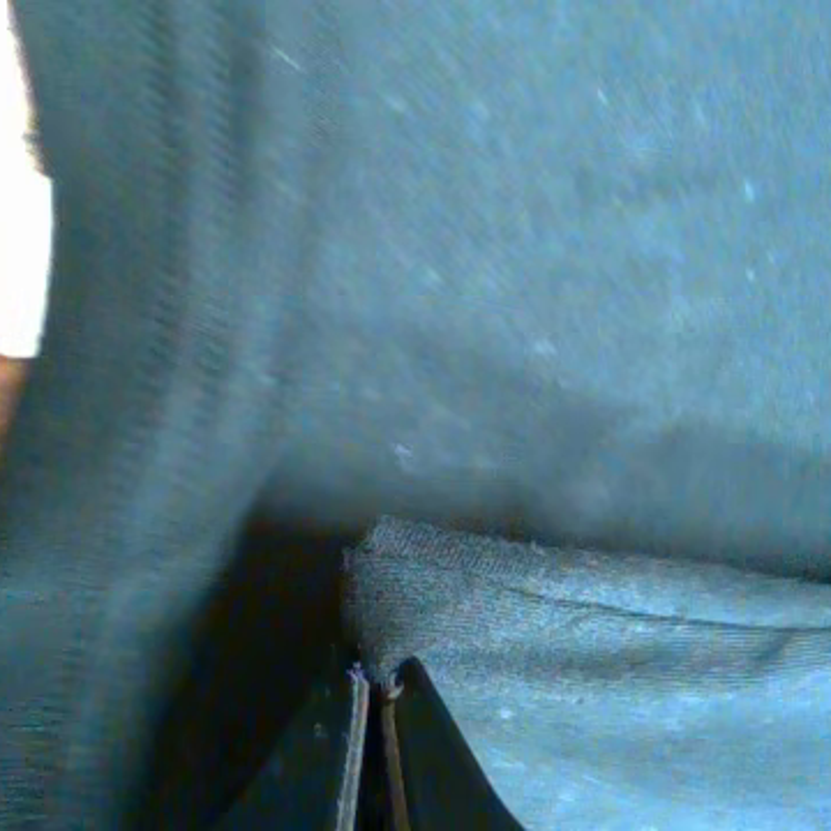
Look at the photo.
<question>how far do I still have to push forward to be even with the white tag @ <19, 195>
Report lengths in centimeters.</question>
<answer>3.9</answer>
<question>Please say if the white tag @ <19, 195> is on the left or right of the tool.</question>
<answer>left</answer>
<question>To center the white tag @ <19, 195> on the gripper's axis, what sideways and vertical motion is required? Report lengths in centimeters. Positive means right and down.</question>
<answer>[-5.0, -5.4]</answer>
